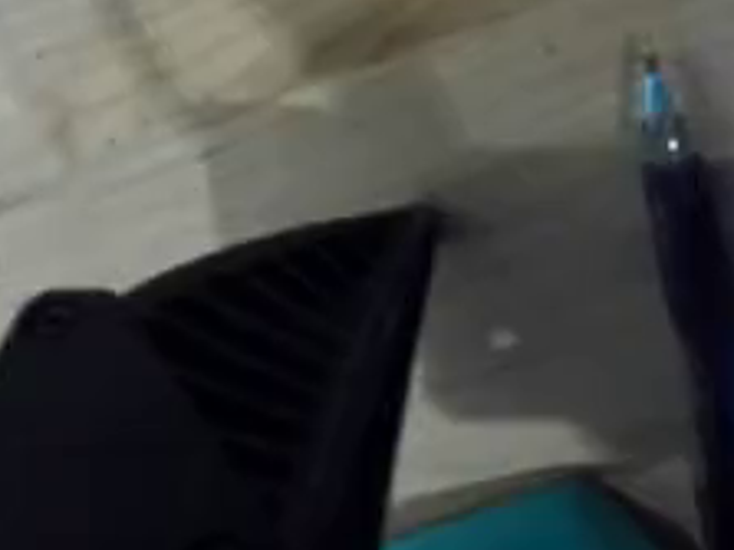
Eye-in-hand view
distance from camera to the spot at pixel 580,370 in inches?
8.7 in from the camera.

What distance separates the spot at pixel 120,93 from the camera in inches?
The spot at pixel 120,93 sits about 8.4 in away.

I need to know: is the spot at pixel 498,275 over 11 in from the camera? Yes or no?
No

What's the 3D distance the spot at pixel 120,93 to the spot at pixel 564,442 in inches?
Around 4.0 in.

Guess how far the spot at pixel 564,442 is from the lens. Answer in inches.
Estimated at 9.0 in.

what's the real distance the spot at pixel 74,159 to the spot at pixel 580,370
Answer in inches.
Close to 3.8 in.

